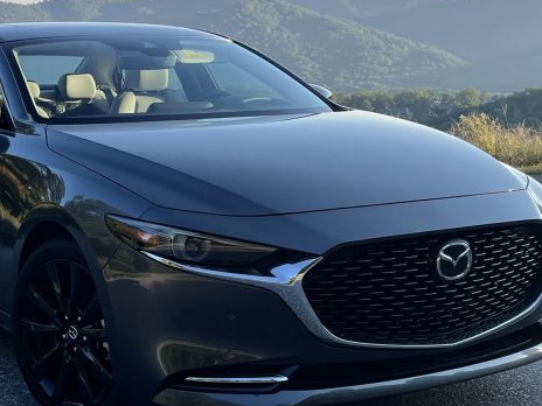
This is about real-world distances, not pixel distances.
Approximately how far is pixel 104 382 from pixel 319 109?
6.53 ft

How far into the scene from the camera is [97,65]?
470 centimetres

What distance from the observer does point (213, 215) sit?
10.3ft

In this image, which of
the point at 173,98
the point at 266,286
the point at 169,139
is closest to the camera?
the point at 266,286

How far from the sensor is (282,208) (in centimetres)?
317

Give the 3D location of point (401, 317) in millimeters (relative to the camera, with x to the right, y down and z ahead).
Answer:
(434, 386, 3247)

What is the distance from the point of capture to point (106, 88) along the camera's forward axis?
457 centimetres

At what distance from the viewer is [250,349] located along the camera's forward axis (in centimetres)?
309

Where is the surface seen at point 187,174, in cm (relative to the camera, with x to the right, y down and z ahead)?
(-30, -10, 333)

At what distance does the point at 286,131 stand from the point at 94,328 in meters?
1.23

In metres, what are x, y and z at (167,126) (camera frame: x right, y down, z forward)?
(-0.45, -0.33, 4.06)

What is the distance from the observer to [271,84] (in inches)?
198

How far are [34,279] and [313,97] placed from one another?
1.97 metres

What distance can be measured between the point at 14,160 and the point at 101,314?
907mm

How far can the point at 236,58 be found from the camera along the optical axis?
5.23 meters

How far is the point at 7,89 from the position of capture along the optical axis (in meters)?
4.32

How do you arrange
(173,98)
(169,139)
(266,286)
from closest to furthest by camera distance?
1. (266,286)
2. (169,139)
3. (173,98)

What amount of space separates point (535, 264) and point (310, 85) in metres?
1.95

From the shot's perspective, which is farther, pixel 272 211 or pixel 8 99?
pixel 8 99

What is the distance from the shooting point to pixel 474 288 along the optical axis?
340 cm

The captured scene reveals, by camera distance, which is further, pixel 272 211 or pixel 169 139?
pixel 169 139

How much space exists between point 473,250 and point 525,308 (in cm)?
41

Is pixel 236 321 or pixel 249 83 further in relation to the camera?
pixel 249 83
